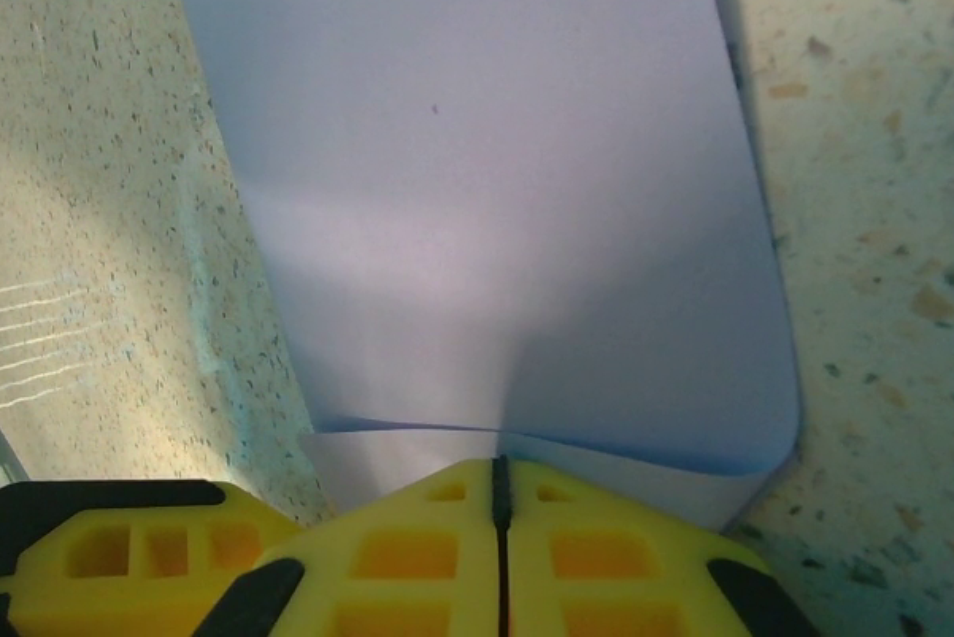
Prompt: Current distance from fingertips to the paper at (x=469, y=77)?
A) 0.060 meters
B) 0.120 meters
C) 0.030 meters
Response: A

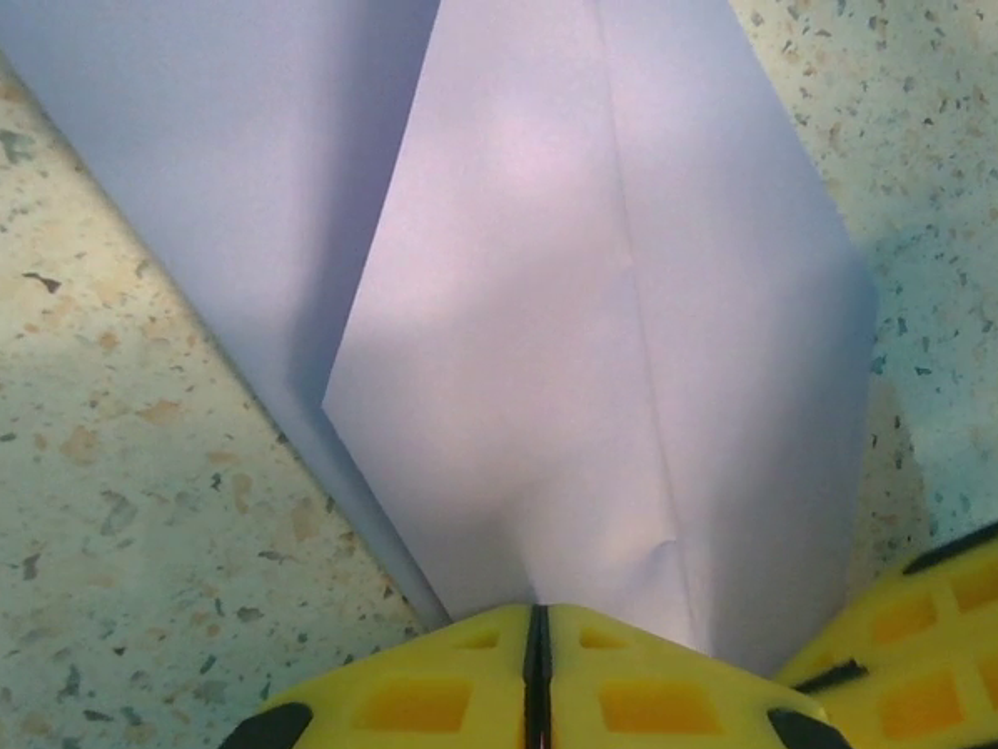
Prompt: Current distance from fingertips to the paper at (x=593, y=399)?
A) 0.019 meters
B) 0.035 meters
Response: B

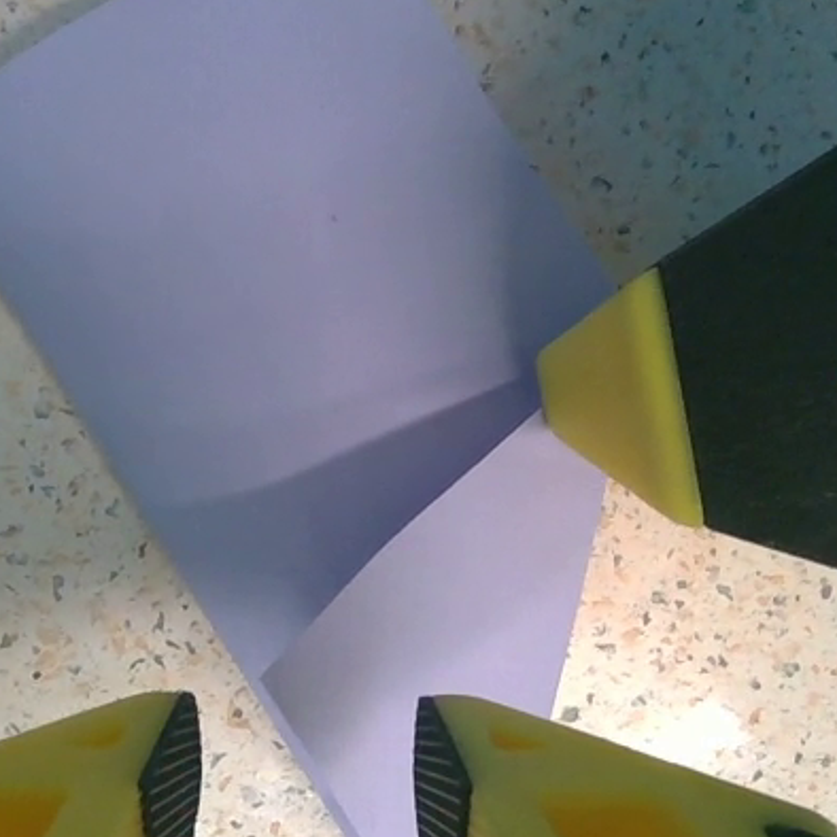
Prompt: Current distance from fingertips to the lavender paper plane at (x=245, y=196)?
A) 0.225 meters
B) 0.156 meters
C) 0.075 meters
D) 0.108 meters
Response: D

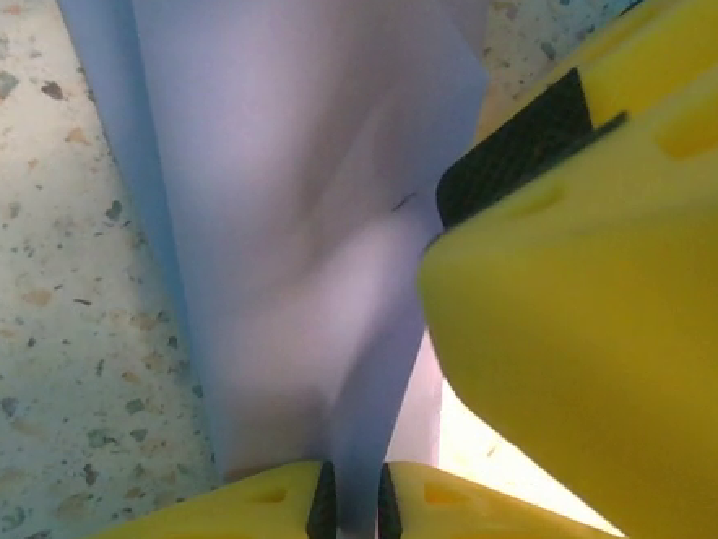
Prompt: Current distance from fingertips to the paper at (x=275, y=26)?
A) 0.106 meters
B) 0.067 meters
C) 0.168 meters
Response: B

